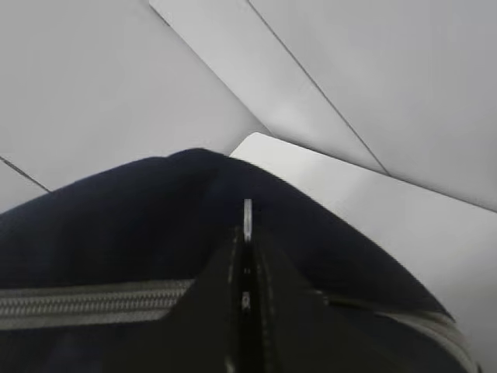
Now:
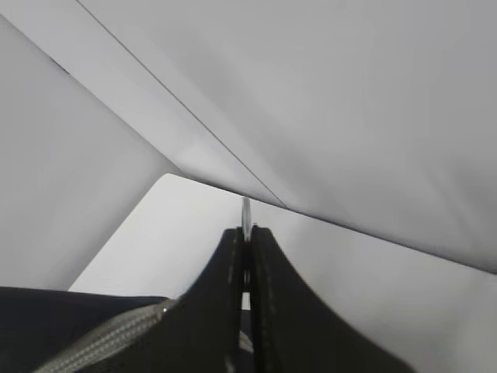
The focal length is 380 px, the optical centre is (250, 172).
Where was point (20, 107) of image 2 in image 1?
[126, 59]
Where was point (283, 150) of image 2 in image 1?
[402, 111]
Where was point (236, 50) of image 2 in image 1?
out of view
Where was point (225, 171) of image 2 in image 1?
[320, 133]
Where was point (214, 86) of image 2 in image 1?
[333, 37]
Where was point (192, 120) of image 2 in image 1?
[296, 76]
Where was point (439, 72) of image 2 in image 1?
out of view
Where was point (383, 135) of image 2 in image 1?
out of view
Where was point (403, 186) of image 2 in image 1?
out of view
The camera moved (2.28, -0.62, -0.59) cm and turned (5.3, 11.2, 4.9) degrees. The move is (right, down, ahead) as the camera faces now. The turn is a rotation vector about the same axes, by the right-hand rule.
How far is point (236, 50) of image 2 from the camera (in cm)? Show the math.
Same point in image 1: out of view, so can't triangulate
Estimated depth ≈ 21.0 cm
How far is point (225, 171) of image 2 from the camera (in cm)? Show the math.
Same point in image 1: (320, 133)
Lens distortion: small
Corrected for the turn = (320, 133) rotated by (-5.3, -11.2, -4.9) degrees = (243, 166)
Parallax in x = 243 − 225 = 18 px
Pixels from centre = 243 − 250 = -7 px
Depth = (focal length × move right − pixels from centre × move ahead) / parallax = (380 × 2.28 − (-7) × (-0.59)) / 18 = (866.4 − 4.13) / 18 = 862.27 / 18 = 47.9 cm
